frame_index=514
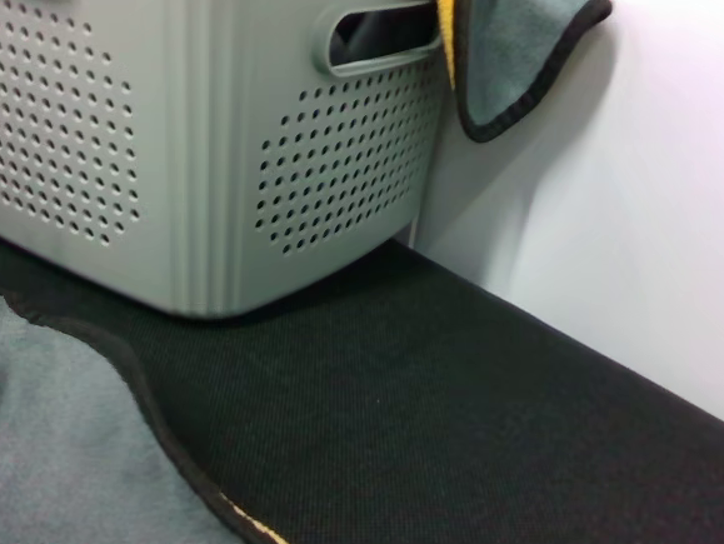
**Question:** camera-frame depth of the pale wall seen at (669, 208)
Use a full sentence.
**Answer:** From the viewpoint of this photo, the pale wall seen at (669, 208) is 40.7 cm away.

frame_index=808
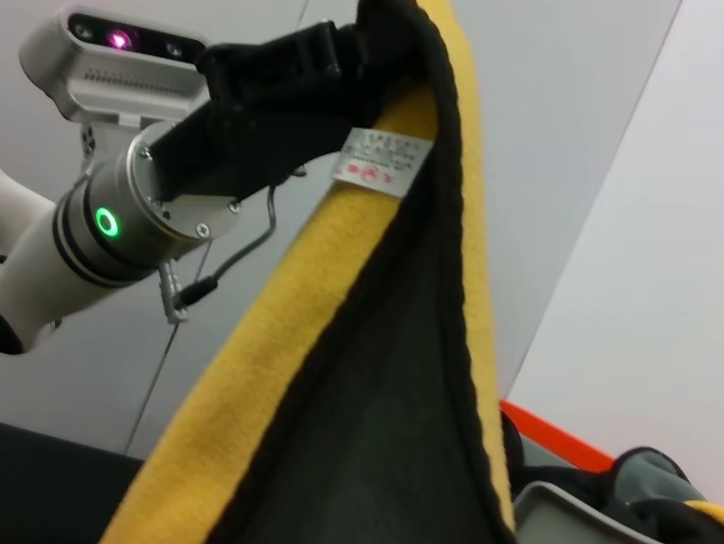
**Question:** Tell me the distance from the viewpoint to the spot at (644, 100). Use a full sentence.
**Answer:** The z-distance from the camera to the spot at (644, 100) is 87.9 cm.

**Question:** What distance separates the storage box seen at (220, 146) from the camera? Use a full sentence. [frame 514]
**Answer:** The scene depth at the storage box seen at (220, 146) is 33.5 cm.

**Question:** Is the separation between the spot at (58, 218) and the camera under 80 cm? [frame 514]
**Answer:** yep

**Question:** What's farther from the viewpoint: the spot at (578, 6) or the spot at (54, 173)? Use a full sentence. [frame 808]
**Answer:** Of the pair the spot at (578, 6) and the spot at (54, 173), the one farther out is the spot at (578, 6).

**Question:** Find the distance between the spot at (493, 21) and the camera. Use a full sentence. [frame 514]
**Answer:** The camera's distance to the spot at (493, 21) comes out to 42.0 cm.

